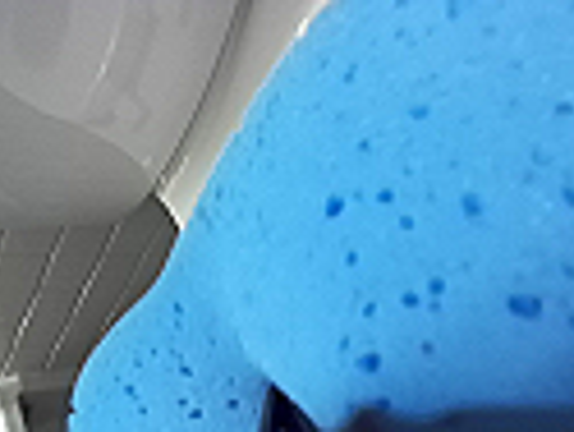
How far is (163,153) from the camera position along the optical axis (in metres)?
0.345

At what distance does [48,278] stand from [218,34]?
50.2 centimetres

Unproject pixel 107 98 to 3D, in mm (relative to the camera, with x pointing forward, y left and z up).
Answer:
(294, 137, 90)

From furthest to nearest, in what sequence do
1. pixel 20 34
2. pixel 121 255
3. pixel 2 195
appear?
pixel 121 255 > pixel 2 195 > pixel 20 34

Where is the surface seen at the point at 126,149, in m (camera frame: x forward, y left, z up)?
(0.327, 0.136, 0.056)

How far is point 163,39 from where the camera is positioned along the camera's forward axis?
0.292 metres

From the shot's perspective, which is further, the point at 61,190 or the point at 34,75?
the point at 61,190

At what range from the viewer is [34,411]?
0.745m

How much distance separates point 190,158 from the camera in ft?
1.153

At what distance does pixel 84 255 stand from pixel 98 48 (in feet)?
1.425

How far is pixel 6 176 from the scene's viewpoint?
0.294 meters

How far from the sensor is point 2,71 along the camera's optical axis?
0.247 meters

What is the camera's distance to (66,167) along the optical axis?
1.025ft

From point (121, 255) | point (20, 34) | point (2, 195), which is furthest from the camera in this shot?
point (121, 255)

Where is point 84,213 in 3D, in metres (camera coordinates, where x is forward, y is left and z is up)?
(0.360, 0.191, 0.002)

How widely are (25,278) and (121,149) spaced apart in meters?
0.396

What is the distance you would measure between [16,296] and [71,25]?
1.664 ft

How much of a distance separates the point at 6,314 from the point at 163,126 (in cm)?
50.3

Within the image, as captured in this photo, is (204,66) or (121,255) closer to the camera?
(204,66)

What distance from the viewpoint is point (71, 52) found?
264mm

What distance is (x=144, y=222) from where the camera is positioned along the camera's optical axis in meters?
0.649

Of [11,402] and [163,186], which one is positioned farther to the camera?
[11,402]

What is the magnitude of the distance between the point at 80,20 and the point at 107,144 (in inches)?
3.73
